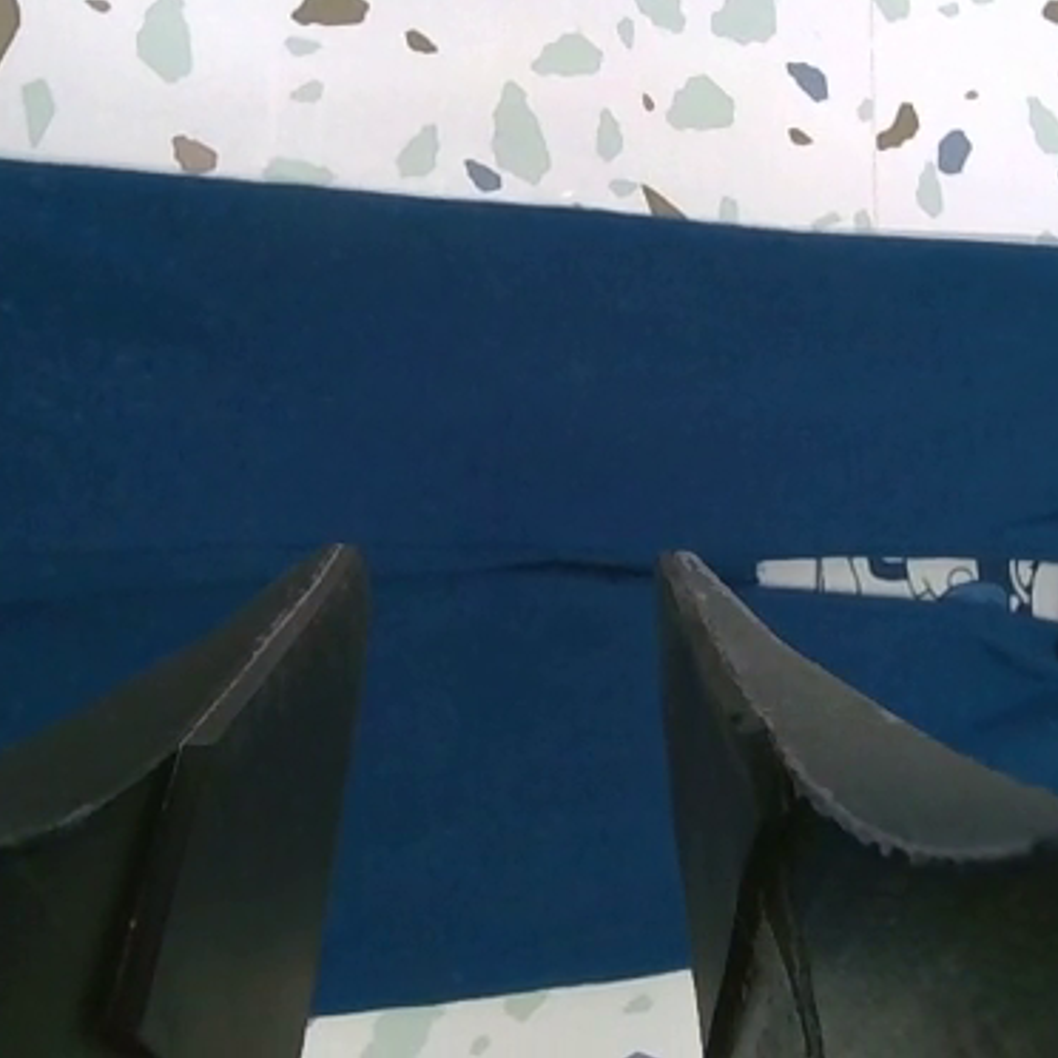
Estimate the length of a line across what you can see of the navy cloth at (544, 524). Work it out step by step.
Physical size ≈ 20.6 cm
Endpoints: (515, 988), (564, 211)
Apparent size = √((564 - 515)² + (988 - 211)²) = 779 px
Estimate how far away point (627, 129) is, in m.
0.309
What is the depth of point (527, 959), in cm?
29.1
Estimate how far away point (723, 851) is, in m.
0.089
